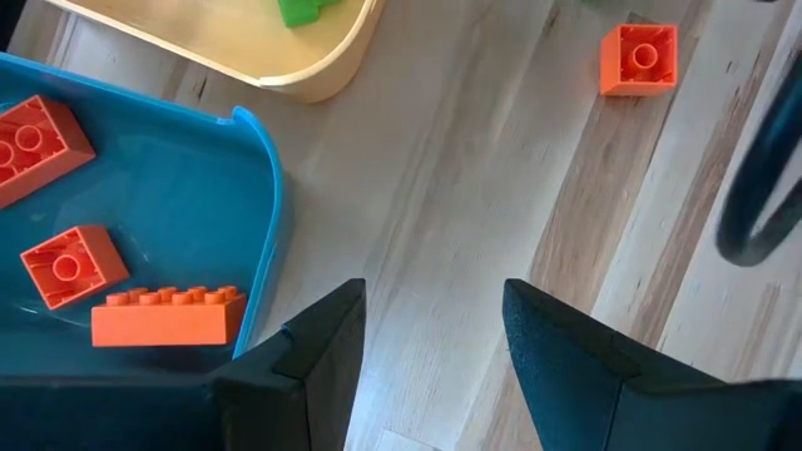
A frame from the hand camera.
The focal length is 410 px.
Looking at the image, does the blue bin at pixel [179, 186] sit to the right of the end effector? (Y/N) N
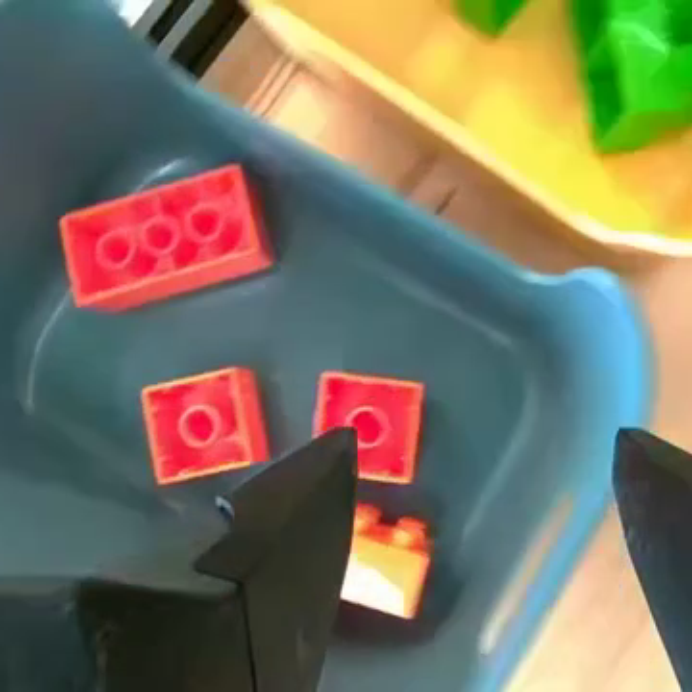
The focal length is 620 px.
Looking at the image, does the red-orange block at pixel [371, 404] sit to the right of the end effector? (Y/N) N
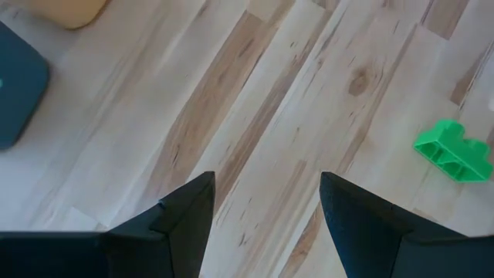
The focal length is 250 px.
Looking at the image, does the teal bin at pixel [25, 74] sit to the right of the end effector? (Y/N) N
